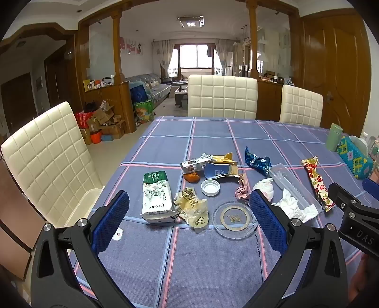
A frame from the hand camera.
(1) I need the width of the white bottle cap at pixel (x=210, y=187).
[a] 4 mm [b] 40 mm [c] 9 mm [d] 18 mm
Solution: b
(2) Check which of the torn blue-and-yellow packet at pixel (x=219, y=169) and the yellow wrapper at pixel (x=192, y=206) is farther from the camera.
[a] the yellow wrapper [b] the torn blue-and-yellow packet
Solution: b
(3) Using depth, how far is the torn blue-and-yellow packet at pixel (x=219, y=169) from the white bottle cap at pixel (x=210, y=187)?
[a] 48 mm [b] 24 mm
Solution: a
(4) depth from camera for the white bottle cap at pixel (x=210, y=187)
[a] 289 mm [b] 155 mm
Solution: a
